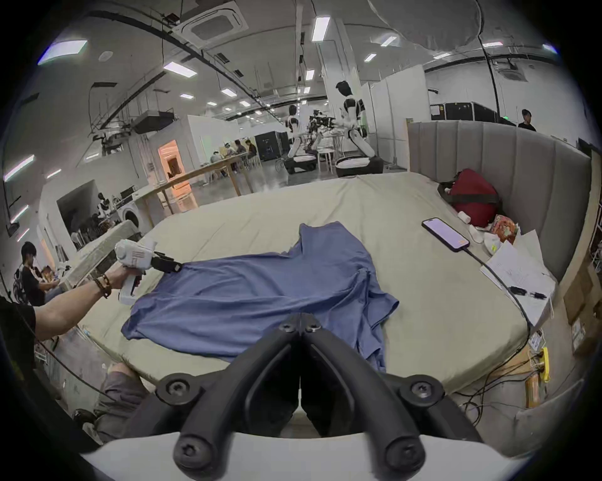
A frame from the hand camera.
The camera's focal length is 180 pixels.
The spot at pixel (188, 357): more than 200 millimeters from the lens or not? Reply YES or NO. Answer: YES
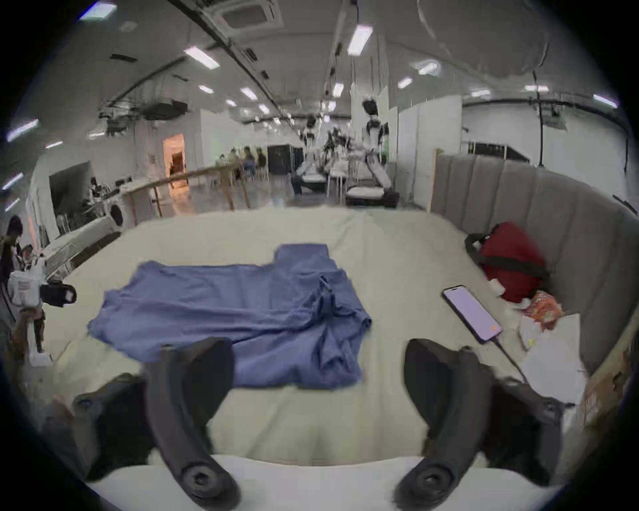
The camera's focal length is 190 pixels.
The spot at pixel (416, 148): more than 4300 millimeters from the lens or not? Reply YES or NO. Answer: NO
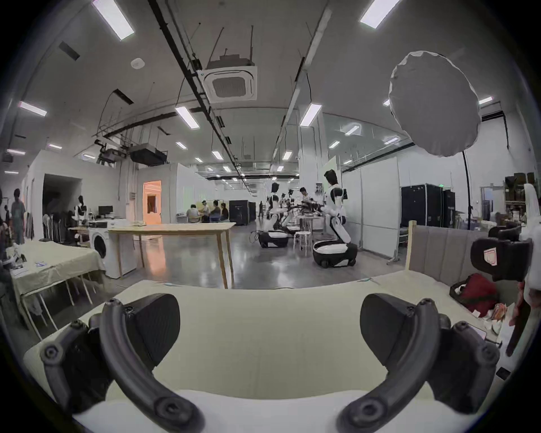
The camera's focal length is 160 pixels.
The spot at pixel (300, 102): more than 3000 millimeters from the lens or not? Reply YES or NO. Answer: YES
